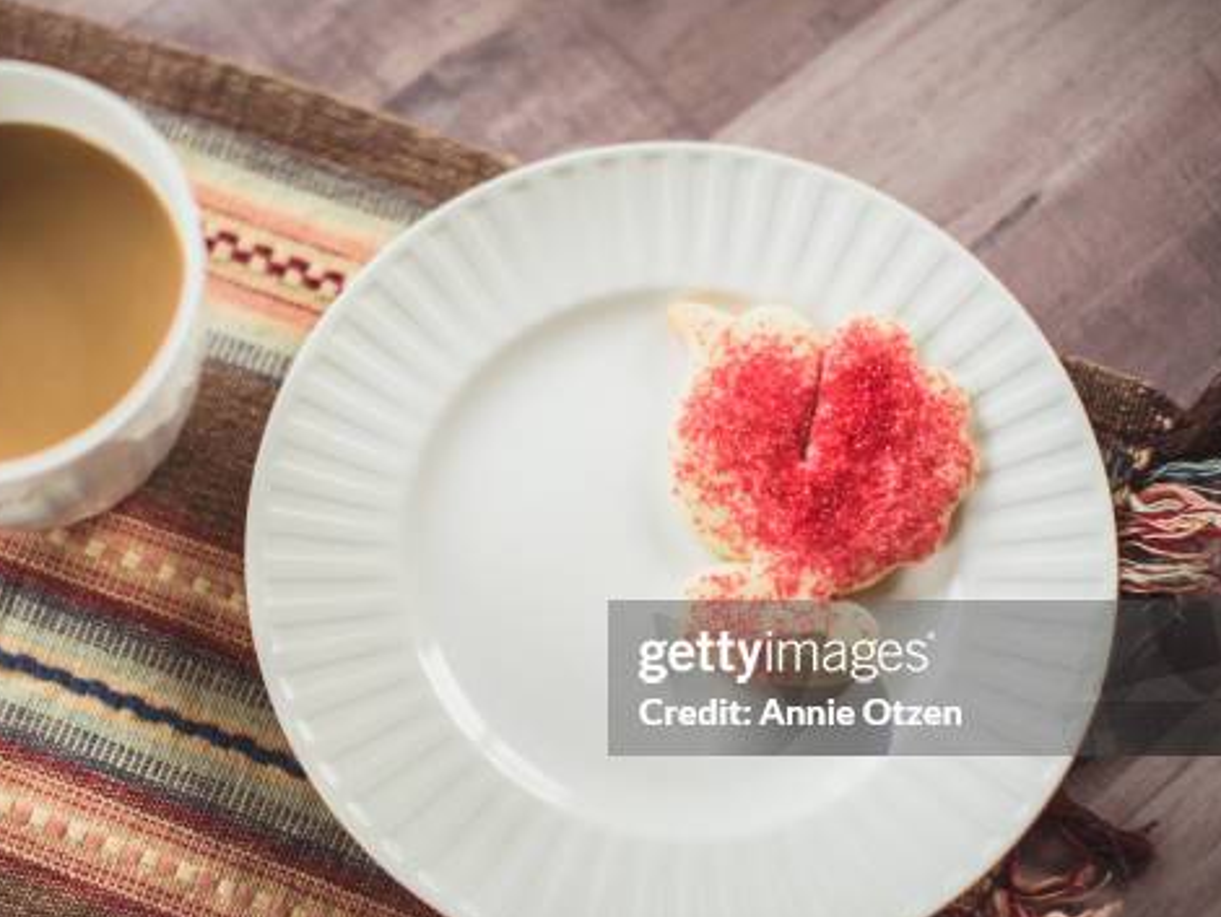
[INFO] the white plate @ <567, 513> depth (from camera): 45.0 cm.
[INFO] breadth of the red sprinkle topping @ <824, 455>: 6.7 cm.
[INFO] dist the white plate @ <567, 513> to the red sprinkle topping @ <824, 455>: 6.1 cm.
